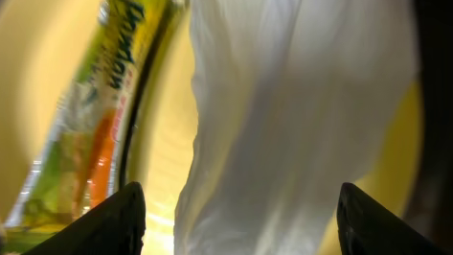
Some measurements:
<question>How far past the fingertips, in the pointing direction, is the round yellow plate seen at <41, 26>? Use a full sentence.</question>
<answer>In the pointing direction, the distance still to close between the jaws and the round yellow plate seen at <41, 26> is 0.070 meters.</answer>
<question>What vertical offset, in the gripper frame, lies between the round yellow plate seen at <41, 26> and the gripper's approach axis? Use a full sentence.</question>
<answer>The tool-frame vertical offset from the gripper line to the round yellow plate seen at <41, 26> comes out to 0.041 meters up.</answer>
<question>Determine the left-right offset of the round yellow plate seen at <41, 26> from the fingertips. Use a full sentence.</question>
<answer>The off-center distance of the round yellow plate seen at <41, 26> from the gripper centerline is 0.090 meters to the left.</answer>
